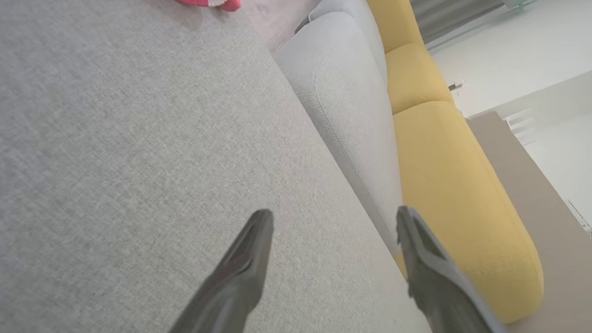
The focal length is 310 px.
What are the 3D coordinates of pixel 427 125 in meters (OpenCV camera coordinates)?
(0.625, -0.195, 1.441)

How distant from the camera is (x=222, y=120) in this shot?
255mm

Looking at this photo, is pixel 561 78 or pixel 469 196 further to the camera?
pixel 561 78

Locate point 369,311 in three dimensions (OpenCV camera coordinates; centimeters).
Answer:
(8.6, 17.2, 35.0)

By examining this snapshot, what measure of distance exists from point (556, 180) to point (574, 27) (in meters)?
1.403

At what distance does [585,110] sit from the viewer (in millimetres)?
1680

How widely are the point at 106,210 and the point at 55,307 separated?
0.046 meters

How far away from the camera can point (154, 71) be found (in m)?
0.216

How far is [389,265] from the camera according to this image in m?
0.505

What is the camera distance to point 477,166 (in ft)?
3.519

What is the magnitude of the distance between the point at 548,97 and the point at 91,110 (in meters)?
2.245

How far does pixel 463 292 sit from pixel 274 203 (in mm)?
214

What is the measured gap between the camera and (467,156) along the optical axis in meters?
1.130

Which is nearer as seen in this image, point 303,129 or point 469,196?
point 303,129

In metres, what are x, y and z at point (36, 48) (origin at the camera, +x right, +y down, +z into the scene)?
(-0.121, -0.055, 0.160)

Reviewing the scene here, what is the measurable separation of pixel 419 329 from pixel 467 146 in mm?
912

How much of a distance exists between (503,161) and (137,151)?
5.467 feet

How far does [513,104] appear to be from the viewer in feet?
5.791

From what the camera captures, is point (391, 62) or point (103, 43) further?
point (391, 62)

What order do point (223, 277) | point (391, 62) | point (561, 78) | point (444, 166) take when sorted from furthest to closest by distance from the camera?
point (391, 62)
point (561, 78)
point (444, 166)
point (223, 277)

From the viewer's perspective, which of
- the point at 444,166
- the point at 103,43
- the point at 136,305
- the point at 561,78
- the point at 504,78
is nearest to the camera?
the point at 136,305

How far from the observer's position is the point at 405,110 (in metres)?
1.694

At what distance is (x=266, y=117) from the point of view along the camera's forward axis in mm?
318
